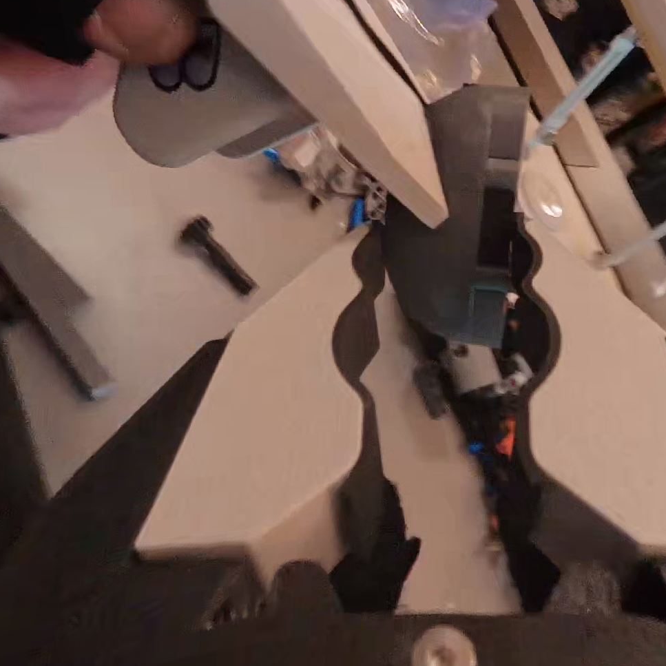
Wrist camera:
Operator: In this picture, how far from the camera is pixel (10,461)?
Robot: 0.185 m
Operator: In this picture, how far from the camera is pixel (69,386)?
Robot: 0.218 m
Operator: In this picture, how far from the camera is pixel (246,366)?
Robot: 0.093 m
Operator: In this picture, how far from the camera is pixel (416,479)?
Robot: 0.287 m
